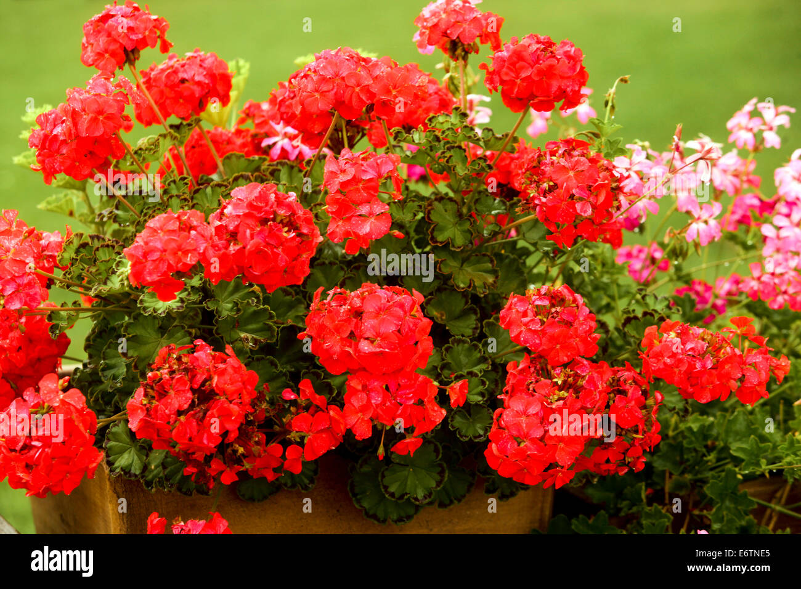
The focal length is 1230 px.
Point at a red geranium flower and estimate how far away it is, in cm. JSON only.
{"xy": [536, 74], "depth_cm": 101.5}
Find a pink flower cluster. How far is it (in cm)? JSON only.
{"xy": [758, 125], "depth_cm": 133.2}
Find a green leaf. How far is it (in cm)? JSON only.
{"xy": [376, 496], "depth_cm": 106.4}
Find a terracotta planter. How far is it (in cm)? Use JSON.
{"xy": [280, 511], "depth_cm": 107.9}
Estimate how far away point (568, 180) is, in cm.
99.6
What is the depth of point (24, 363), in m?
1.032
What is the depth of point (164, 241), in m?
0.915
